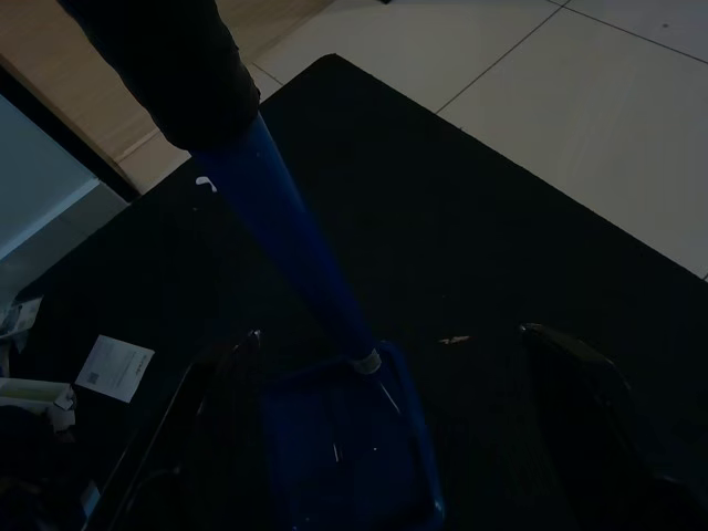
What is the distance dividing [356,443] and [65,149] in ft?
2.307

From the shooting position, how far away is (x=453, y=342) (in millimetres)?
673

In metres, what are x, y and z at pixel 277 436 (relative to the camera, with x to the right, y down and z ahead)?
(-0.111, 0.263, 0.656)

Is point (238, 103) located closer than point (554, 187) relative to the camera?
Yes

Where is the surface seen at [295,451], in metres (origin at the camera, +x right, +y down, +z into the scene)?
(-0.082, 0.280, 0.642)

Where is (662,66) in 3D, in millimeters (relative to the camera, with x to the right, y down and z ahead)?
(613, -374, 897)

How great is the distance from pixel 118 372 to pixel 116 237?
0.289 m

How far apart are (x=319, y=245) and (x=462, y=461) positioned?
538 mm

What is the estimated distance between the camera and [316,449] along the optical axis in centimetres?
63.9

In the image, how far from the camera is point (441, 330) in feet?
2.248

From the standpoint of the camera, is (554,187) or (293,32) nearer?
(554,187)

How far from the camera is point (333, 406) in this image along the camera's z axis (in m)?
0.660

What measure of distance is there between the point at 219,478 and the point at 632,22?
1.203 m

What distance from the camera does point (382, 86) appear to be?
3.239ft

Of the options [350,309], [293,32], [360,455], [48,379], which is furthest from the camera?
[293,32]

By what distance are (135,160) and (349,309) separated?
0.994m

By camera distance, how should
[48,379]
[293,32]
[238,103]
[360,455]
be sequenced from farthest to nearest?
[293,32] > [48,379] > [360,455] > [238,103]

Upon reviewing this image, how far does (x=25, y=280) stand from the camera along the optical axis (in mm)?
894

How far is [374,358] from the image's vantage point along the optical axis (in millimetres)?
276

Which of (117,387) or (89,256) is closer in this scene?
(117,387)

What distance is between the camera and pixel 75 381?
76.8 centimetres

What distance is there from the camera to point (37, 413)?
72.8 cm

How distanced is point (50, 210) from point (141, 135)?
1.012 feet
